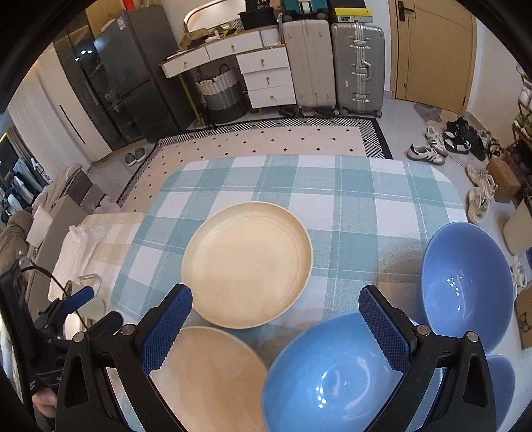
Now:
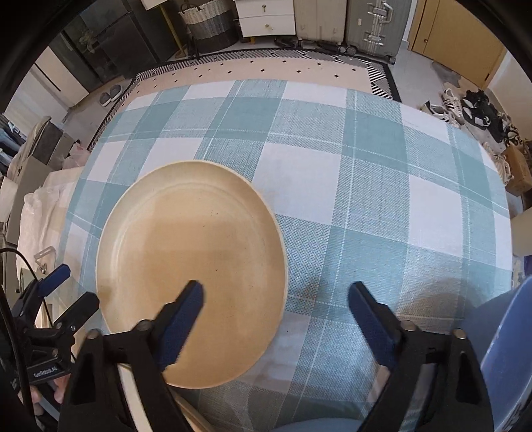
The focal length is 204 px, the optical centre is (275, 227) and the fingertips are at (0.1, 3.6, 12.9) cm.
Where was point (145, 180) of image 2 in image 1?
[220, 214]
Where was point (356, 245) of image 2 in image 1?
[347, 239]
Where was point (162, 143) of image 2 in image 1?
[223, 194]
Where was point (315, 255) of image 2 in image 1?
[325, 246]
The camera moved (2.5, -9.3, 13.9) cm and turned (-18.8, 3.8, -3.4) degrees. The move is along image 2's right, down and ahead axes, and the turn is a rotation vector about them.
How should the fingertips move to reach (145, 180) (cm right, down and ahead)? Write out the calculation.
In image 1: (220, 214)
Lens distortion: too large to triangulate
Depth by eye ≈ 18.3 cm
Right of the camera ≈ -14.0 cm
Down from the camera ≈ -5.1 cm
From the fingertips = (right, down, depth) - fingertips = (-14.0, -5.1, 18.3) - (0.1, 3.6, 12.9) = (-14.1, -8.7, 5.4) cm
If I closed now, would that point be between the fingertips? no
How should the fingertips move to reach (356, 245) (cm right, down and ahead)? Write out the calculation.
In image 1: (347, 239)
Lens distortion: small
Without the rotation = (347, 239) rotated by (18.8, -3.8, 3.4) degrees = (335, 175)
Shift in y = 175 - 245 = -70 px
Pixels from centre = 175 - 227 = -52 px
Depth = (focal length · move down - pixels from centre · move ahead) / shift = (204 · (-9.3) - (-52) · 13.9) / (-70) = (-1897.2 - (-722.8)) / (-70) = -1174.4 / (-70) = 16.8 cm
Right of the camera ≈ 7.2 cm
Down from the camera ≈ 1.6 cm
From the fingertips = (right, down, depth) - fingertips = (7.2, 1.6, 16.8) - (0.1, 3.6, 12.9) = (7.1, -2.0, 3.9) cm
If I closed now, would that point be between the fingertips? no
